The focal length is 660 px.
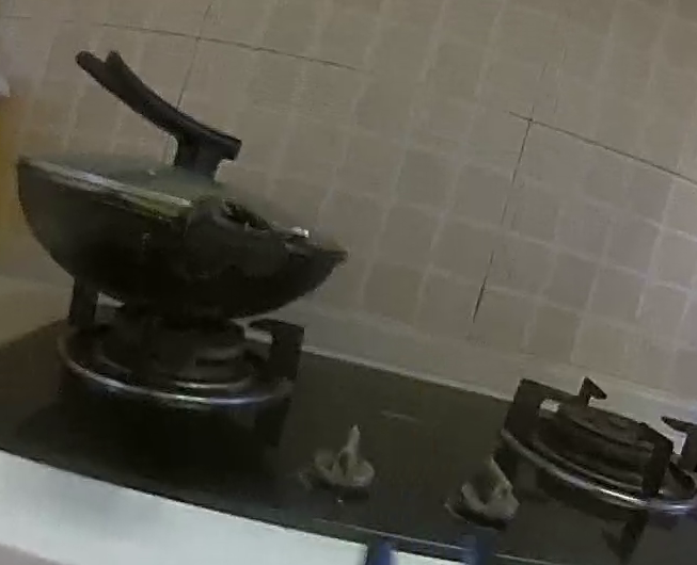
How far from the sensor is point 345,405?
23.37 inches

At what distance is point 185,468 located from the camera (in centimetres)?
39.3

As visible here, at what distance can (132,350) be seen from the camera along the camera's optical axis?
543 millimetres

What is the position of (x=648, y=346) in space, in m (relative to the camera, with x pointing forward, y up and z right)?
(0.864, -0.083, 0.424)

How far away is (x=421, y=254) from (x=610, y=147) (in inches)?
11.77

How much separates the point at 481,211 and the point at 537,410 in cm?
33.2

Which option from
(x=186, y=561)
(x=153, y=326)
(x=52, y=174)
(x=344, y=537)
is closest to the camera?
(x=186, y=561)

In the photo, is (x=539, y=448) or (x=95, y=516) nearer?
(x=95, y=516)

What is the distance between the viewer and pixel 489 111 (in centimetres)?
83.5

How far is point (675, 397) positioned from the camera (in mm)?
871

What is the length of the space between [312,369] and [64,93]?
1.743 feet

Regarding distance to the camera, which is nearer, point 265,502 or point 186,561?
point 186,561

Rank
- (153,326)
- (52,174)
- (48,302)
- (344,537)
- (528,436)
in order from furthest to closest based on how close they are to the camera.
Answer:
(48,302) > (528,436) > (153,326) > (52,174) > (344,537)

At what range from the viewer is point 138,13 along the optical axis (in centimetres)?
82.5

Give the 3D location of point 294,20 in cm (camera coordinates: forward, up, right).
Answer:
(82.5, 34.9, -7.8)

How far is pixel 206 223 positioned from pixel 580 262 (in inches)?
23.24

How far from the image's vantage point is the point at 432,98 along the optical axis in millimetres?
834

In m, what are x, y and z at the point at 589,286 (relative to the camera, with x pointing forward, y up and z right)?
(0.857, 0.001, 0.327)

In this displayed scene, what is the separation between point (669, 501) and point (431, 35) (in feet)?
2.082

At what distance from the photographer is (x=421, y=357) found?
34.11 inches

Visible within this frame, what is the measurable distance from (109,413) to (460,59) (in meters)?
0.627

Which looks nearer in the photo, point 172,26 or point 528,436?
point 528,436

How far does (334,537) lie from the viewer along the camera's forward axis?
1.166ft
